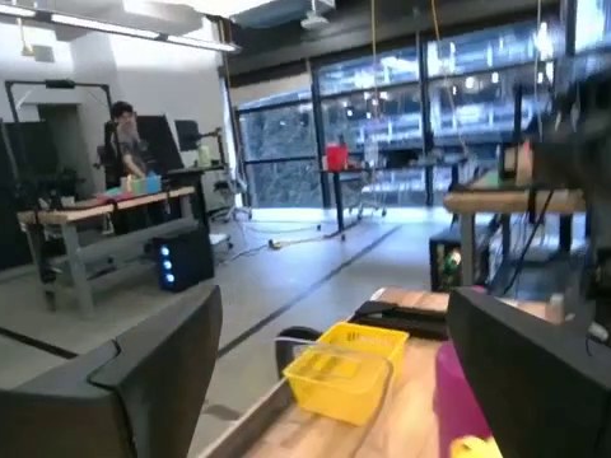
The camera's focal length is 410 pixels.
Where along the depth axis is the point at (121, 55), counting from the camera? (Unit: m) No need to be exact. approx. 4.88 m
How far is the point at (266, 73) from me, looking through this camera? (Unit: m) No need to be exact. approx. 5.44 m
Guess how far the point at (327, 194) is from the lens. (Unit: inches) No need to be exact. approx. 215 in
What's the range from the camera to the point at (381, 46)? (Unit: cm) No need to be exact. approx. 466 cm
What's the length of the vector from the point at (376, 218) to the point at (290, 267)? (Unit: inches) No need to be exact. approx. 75 in
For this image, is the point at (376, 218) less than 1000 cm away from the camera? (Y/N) Y
